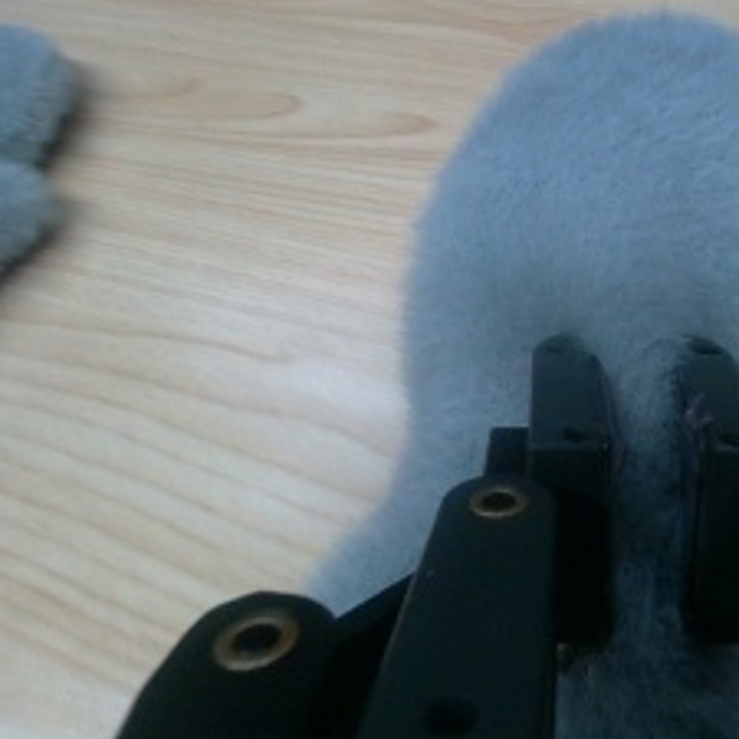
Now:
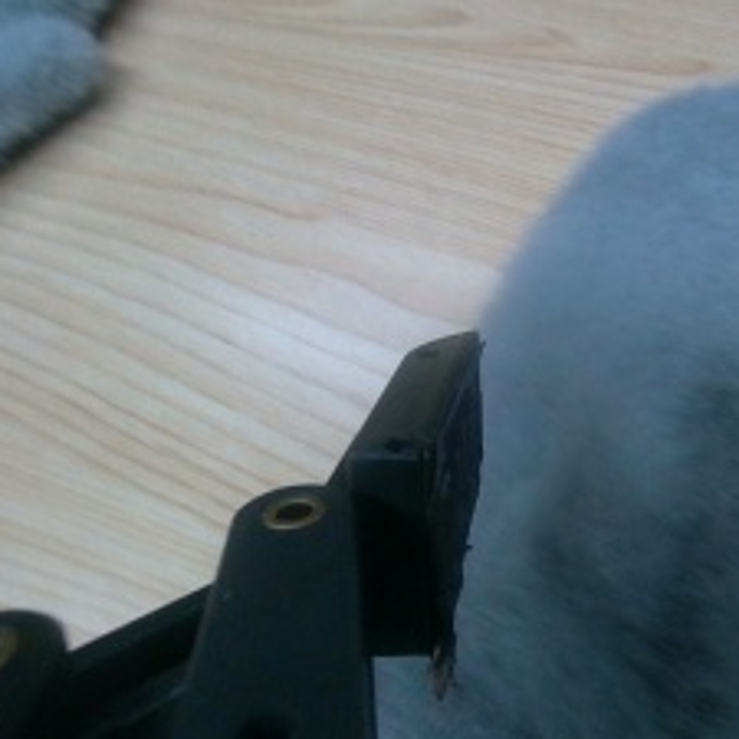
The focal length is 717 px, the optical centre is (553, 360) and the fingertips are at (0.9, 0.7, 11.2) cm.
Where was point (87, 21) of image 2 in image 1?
[33, 156]
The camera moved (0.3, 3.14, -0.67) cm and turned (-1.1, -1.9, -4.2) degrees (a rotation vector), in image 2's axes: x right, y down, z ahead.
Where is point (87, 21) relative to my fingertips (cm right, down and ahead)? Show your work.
Same point in image 1: (33, 156)
Lens distortion: small
Without the rotation = (33, 156) rotated by (1.1, 1.9, 4.2) degrees = (82, 110)
Shift in y = 110 − 21 = 89 px
Pixels from centre = 110 − 360 = -250 px
Depth = (focal length × move down − pixels from centre × move ahead) ÷ shift = (717 × 3.14 − (-250) × (-0.67)) ÷ 89 = (2251.38 − 167.5) ÷ 89 = 2083.88 ÷ 89 = 23.4 cm
Right of the camera ≈ -15.4 cm
Down from the camera ≈ -11.2 cm
Offset = (right, down, depth) − fingertips = (-15.4, -11.2, 23.4) − (0.9, 0.7, 11.2) = (-16.3, -11.9, 12.2) cm
Between the fingers? no
